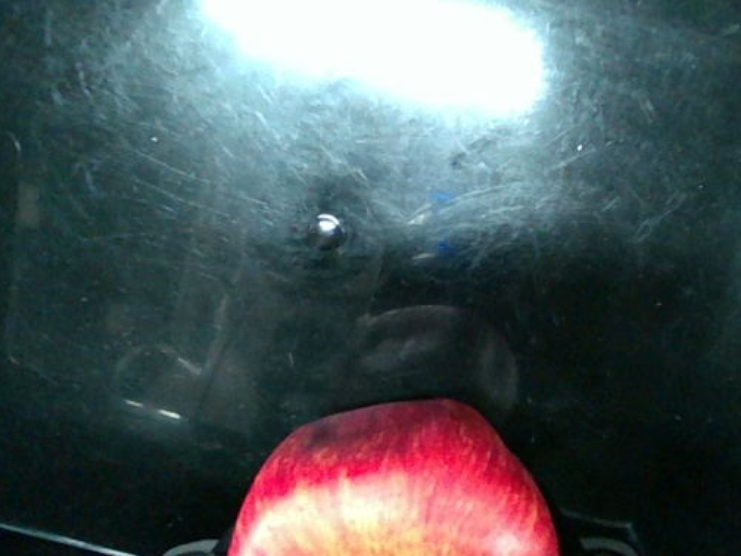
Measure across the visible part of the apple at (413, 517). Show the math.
True span ~ 6.0 cm
Edge pixels: (237, 517), (551, 517)
Span in the image = 551 - 237 = 314 px
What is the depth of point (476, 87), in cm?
14.1
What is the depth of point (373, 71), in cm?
14.0
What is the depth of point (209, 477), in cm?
16.3
